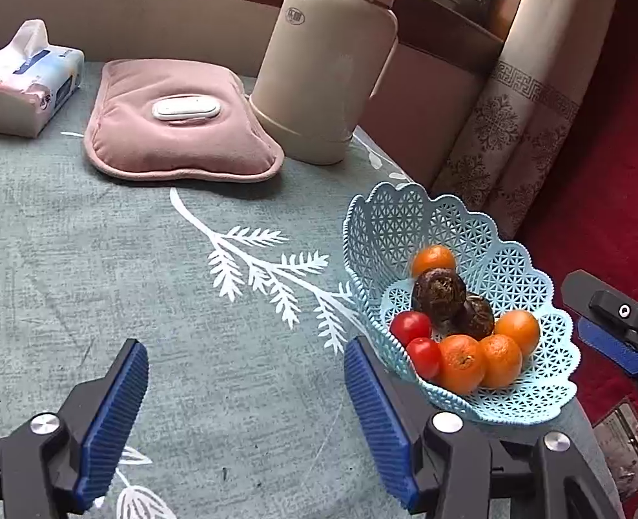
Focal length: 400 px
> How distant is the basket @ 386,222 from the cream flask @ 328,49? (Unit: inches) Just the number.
7
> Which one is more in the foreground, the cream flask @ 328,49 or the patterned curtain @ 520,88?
cream flask
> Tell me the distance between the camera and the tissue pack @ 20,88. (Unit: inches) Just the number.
10
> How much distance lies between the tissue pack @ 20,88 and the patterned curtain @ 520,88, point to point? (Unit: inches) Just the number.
37
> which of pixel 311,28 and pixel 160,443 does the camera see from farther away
pixel 311,28
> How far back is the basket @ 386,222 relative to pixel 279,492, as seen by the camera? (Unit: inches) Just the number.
6
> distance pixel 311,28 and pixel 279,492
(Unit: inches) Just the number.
14
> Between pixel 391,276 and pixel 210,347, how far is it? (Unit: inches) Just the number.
6
